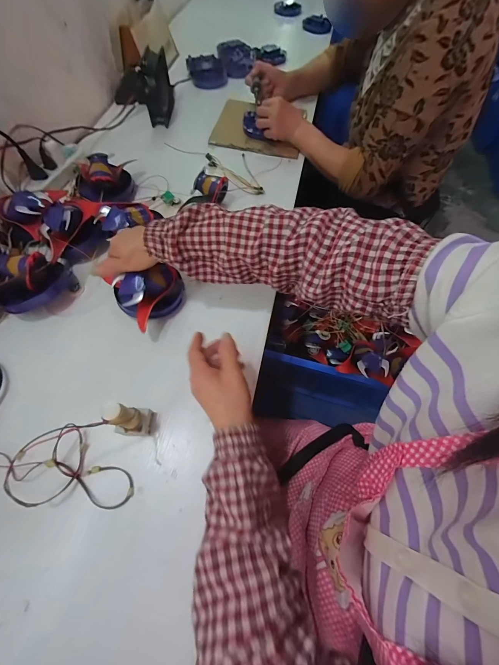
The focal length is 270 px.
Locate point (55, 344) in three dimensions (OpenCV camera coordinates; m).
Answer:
(-0.314, 0.020, 0.436)

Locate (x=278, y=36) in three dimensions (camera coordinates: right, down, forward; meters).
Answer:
(0.117, -1.200, 1.129)

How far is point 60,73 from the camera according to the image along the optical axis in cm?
60.7

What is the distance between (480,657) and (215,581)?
0.17 metres

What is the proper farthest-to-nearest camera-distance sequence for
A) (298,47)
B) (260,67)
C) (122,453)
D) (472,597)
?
(298,47), (260,67), (122,453), (472,597)

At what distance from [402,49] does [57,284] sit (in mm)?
714

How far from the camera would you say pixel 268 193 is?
61.6cm

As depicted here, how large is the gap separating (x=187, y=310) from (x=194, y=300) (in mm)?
23

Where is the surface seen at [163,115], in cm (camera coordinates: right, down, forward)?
(-21.6, -54.4, 69.3)

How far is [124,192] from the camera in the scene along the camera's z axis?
0.58 m

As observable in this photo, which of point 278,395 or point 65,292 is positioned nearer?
point 65,292

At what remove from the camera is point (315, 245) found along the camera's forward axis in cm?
30.2

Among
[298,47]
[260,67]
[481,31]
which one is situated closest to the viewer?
[481,31]

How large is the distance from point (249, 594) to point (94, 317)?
0.42 meters

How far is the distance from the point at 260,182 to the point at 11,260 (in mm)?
499

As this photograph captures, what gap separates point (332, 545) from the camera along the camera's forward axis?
33.1cm

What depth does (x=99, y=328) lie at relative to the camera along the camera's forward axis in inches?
17.48

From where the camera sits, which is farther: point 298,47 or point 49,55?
point 298,47

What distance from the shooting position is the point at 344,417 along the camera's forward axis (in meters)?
0.74

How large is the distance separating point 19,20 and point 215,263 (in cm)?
63.4

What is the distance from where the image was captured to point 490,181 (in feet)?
5.23

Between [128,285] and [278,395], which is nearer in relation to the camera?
[128,285]

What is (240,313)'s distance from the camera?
0.47 m
